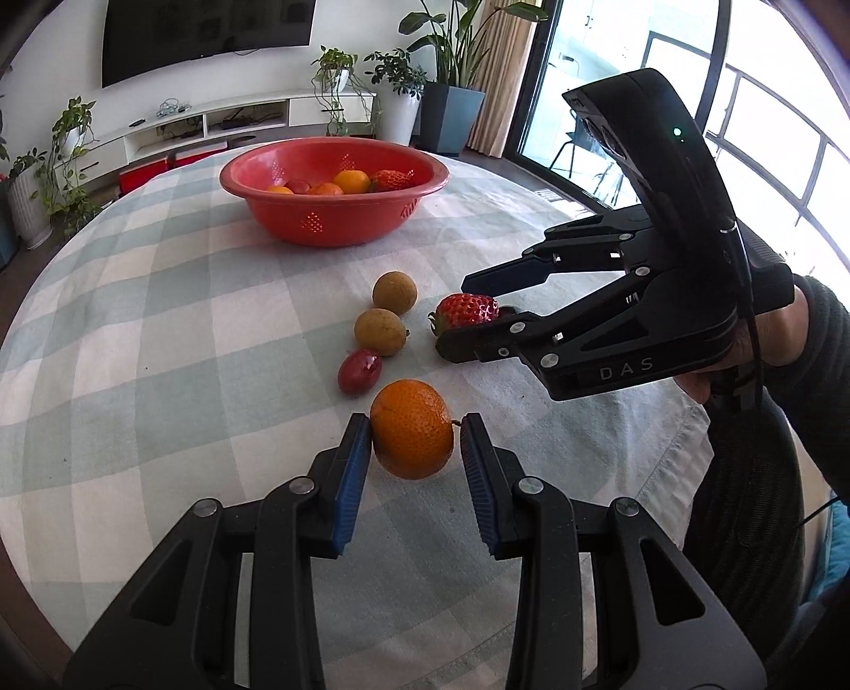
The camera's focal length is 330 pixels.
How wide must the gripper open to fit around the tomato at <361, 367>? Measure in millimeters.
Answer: 19
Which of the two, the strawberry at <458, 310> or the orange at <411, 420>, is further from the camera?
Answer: strawberry
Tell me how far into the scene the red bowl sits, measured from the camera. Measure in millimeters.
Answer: 205
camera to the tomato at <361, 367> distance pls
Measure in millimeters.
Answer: 157
